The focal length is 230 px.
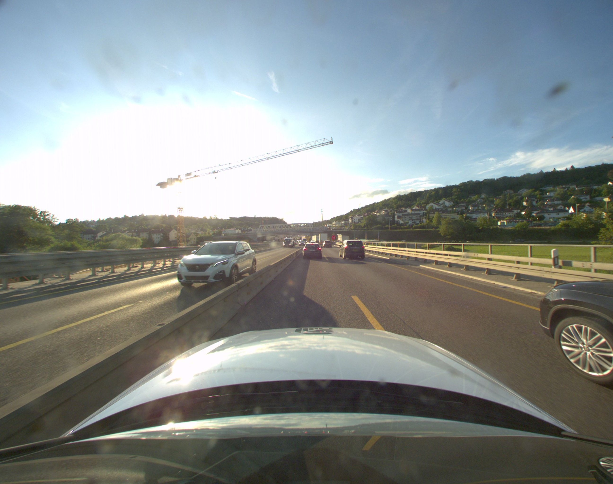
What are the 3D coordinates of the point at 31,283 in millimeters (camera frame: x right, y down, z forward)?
(-10623, 1603, 8719)

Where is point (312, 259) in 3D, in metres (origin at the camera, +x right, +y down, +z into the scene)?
(0.14, 1.57, 19.60)

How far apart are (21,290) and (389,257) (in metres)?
20.0

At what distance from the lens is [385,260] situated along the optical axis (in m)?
17.6

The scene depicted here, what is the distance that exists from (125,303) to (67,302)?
1.88 metres

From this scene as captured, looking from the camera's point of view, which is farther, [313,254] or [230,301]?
[313,254]

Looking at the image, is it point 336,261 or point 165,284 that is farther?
point 336,261

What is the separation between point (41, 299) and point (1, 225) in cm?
8265

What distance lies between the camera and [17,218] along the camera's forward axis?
6026 cm

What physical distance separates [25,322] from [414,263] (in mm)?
15804

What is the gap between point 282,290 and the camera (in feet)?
23.7

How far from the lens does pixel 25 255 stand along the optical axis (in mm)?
8086

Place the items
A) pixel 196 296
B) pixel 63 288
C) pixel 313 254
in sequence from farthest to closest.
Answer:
pixel 313 254, pixel 63 288, pixel 196 296

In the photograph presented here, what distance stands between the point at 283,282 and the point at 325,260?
374 inches

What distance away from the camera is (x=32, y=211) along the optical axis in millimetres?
67115

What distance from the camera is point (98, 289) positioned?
765cm

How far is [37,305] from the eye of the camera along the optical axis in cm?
571

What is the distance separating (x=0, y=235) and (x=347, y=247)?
284ft

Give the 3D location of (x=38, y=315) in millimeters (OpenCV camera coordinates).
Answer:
(-5934, 1615, 4999)

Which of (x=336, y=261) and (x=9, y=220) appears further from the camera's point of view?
(x=9, y=220)

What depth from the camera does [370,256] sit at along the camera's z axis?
74.9ft

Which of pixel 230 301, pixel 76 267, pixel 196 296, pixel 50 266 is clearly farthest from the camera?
pixel 76 267

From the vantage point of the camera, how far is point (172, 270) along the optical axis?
41.7 feet
